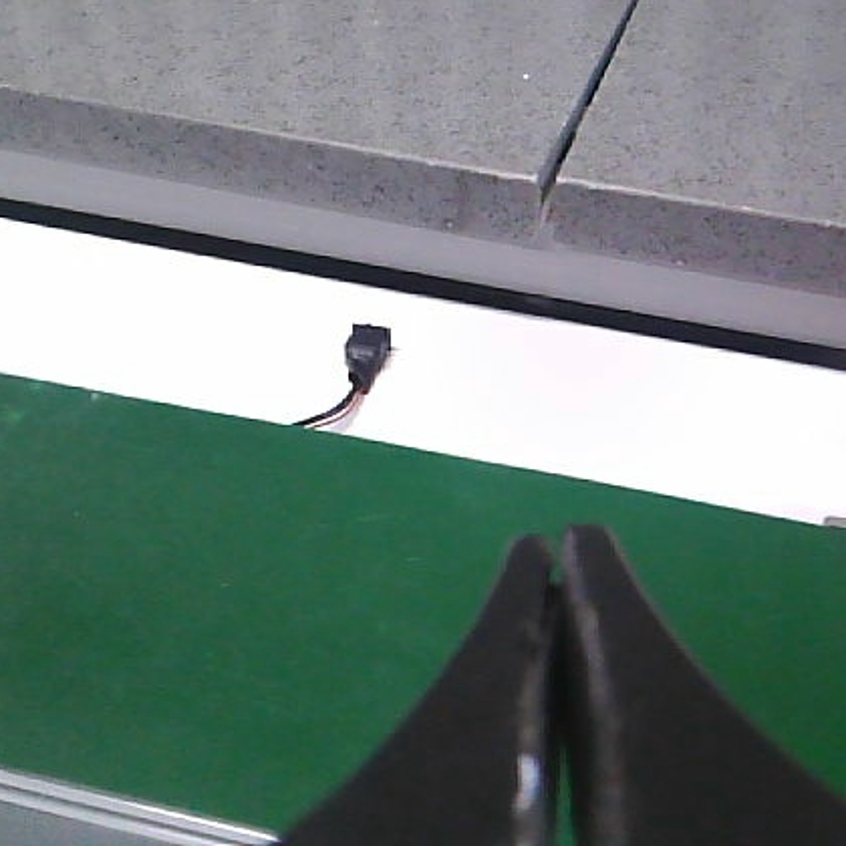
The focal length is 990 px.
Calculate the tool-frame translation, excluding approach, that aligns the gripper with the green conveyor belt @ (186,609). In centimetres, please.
12 centimetres to the left and 13 centimetres down
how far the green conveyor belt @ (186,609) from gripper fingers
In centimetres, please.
25 centimetres
